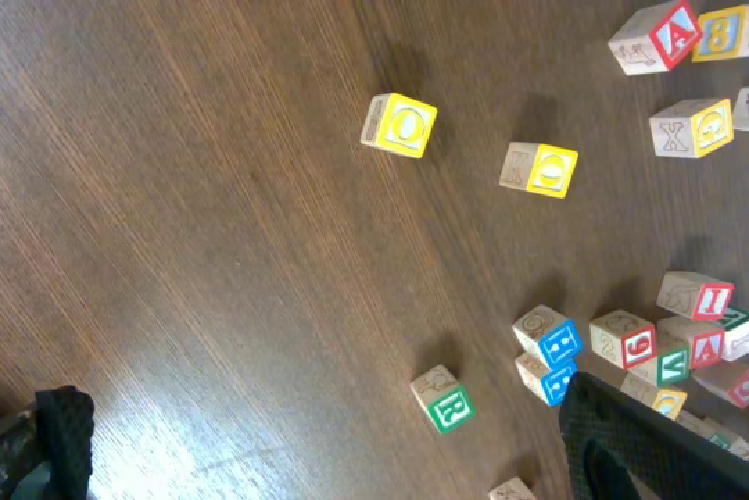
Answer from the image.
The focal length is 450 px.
how much further forward from fingertips to the yellow-faced cube seen at (x=400, y=120)
In mm, please.
Answer: 193 mm.
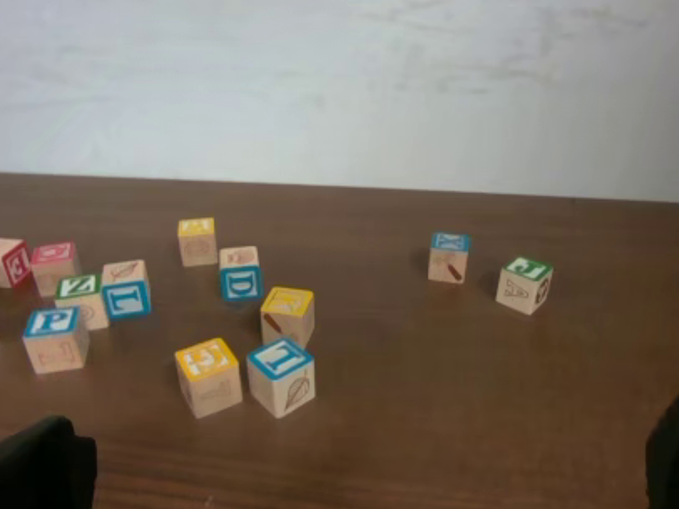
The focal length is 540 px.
how much further forward from fingertips to the yellow-faced cube seen at (x=208, y=369)
In mm, please.
Answer: 189 mm.
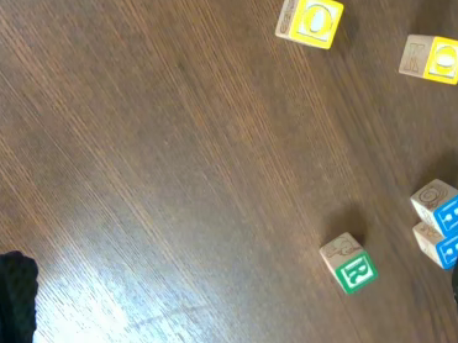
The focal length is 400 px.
how much further forward from fingertips to the yellow-faced cube seen at (x=310, y=15)
In mm, please.
Answer: 193 mm.
